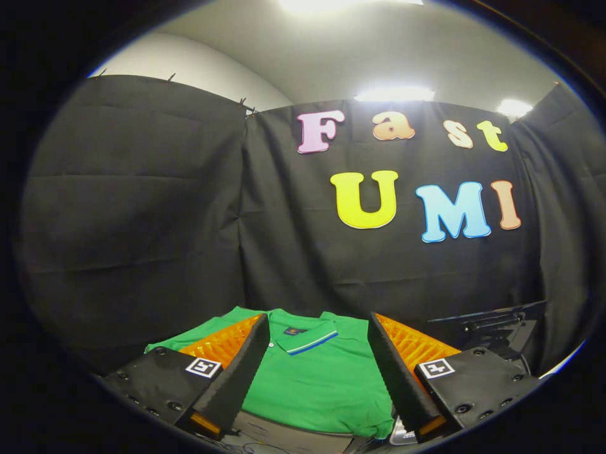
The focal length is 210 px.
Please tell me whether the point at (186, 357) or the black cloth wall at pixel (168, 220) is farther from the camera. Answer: black cloth wall at pixel (168, 220)
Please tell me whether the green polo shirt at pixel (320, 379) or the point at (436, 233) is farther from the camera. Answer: point at (436, 233)
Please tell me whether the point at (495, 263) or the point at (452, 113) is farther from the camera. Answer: point at (452, 113)
